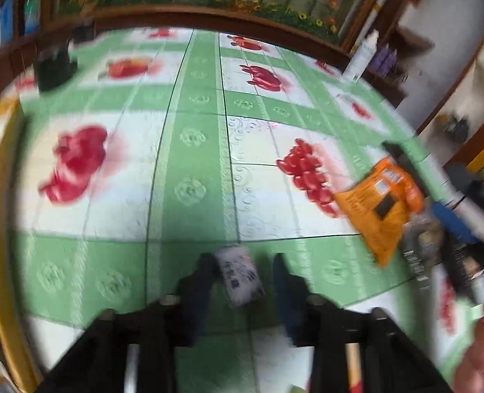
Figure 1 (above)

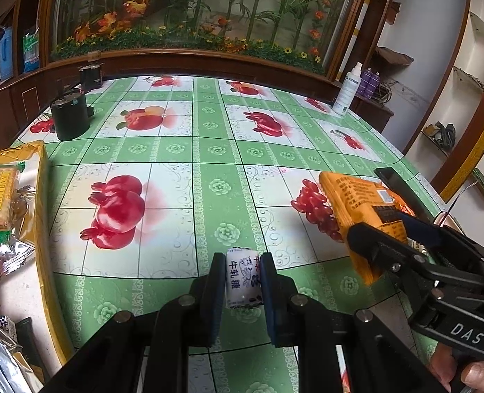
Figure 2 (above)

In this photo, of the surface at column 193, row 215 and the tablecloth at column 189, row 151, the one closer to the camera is the surface at column 193, row 215.
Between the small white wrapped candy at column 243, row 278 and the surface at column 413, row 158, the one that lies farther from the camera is the surface at column 413, row 158.
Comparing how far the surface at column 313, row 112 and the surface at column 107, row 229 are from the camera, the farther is the surface at column 313, row 112.
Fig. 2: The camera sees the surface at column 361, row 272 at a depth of 0.12 m.
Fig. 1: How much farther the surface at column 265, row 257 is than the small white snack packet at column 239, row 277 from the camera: 0.02 m.
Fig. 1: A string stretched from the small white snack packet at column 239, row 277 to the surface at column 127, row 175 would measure 0.11 m.
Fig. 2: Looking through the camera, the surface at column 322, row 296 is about 0.16 m away.
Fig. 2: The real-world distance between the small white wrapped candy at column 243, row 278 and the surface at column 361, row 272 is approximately 0.08 m.
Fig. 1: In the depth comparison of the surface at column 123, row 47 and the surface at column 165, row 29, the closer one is the surface at column 123, row 47.
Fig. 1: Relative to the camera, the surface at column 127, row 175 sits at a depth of 0.15 m.
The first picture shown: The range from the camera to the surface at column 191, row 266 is 0.12 m.
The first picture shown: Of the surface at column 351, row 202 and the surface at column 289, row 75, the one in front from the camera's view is the surface at column 351, row 202.
